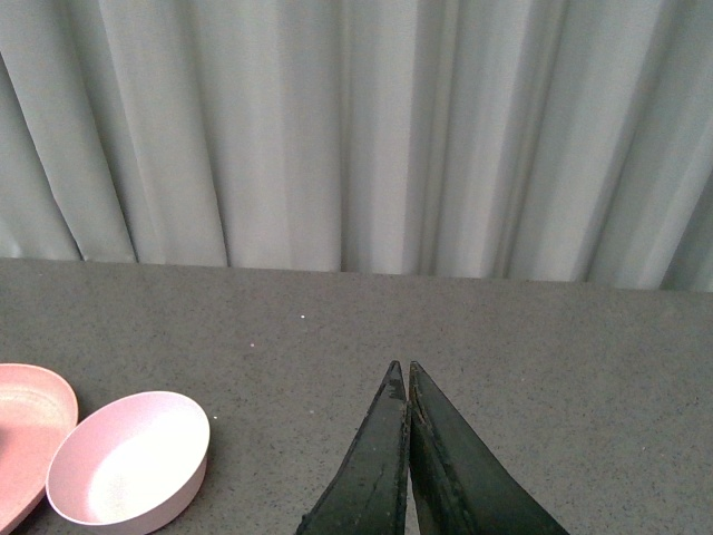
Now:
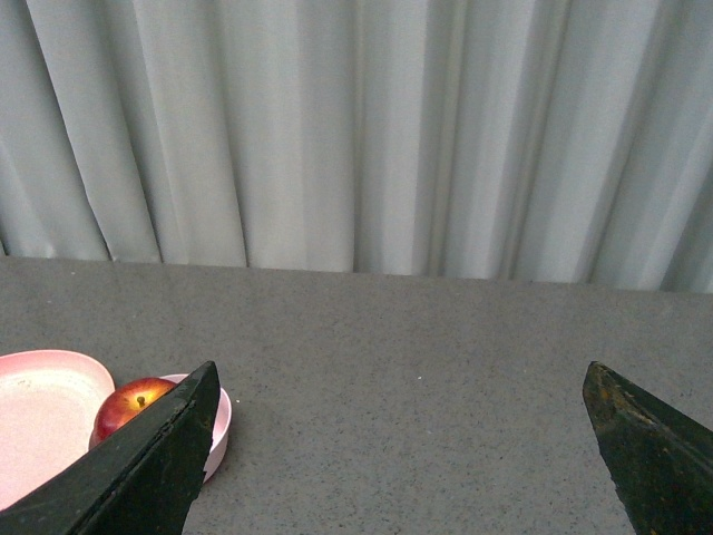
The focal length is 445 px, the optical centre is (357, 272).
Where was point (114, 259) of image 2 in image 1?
[85, 258]
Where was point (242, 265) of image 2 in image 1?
[222, 265]
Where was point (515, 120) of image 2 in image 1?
[512, 111]
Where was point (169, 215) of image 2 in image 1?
[143, 212]
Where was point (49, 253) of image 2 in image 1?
[15, 253]
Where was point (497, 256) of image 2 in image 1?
[492, 254]
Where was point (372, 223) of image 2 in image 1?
[360, 220]
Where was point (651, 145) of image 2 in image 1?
[654, 137]
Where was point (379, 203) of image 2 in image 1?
[367, 198]
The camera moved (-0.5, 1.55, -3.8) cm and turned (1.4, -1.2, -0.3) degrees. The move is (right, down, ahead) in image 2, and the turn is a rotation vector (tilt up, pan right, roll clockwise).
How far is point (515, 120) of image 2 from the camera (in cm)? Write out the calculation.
In image 1: (512, 111)
Lens distortion: small
With the camera's turn undone = (512, 111) rotated by (-1.4, 1.2, 0.3) degrees = (522, 123)
Parallax in x = 522 - 515 = 7 px, too small to triangulate
Depth ~ 59.5 cm
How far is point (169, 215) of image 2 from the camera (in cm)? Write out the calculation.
In image 1: (143, 212)
Lens distortion: small
With the camera's turn undone = (143, 212) rotated by (-1.4, 1.2, 0.3) degrees = (155, 222)
Parallax in x = 155 - 169 = -14 px
Pixels from centre = 155 - 357 = -202 px
Depth = (focal length * move right - pixels from centre * move ahead) / parallax = (445 * (-0.5) - (-202) * (-3.8)) / (-14) = (-222.5 - 767.6) / (-14) = -990.1 / (-14) = 70.7 cm
